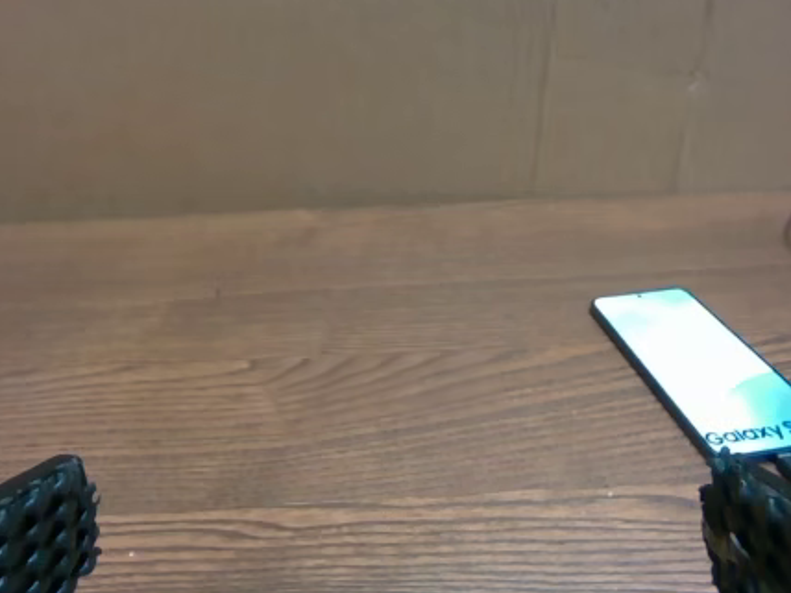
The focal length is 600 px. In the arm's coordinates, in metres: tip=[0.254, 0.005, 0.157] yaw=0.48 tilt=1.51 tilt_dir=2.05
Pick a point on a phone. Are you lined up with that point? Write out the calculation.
Phone: at (740, 409)
Where the gripper would land if lowered vertically: below the image
Gap right in the image ≈ 0.197 m
Gap up in the image ≈ 0.188 m
Image right, in the arm's axes = (cos(yaw), sin(yaw)) = (cos(0.48), sin(0.48)) = (0.887, 0.462)
Image up, in the arm's axes = (-sin(yaw), cos(yaw)) = (-0.462, 0.887)
Move = gap right · image right + gap up · image up = 0.197 · (0.887, 0.462) + 0.188 · (-0.462, 0.887) = (0.088, 0.258) m
New position = tip + move = (0.254, 0.005) + (0.088, 0.258) = (0.342, 0.263) m
Length of the move = √(0.088² + 0.258²) = 0.273 m
Lined up (within 0.02 m)? 0.273 ≥ 0.02, so no
